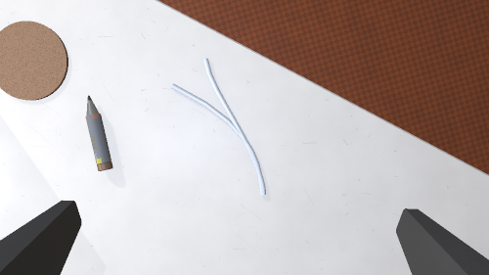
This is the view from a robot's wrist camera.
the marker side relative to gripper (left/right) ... left
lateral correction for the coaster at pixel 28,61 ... left
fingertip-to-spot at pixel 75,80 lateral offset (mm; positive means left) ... 198
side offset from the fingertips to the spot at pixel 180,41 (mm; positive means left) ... 74
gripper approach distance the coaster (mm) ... 294
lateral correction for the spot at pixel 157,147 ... left
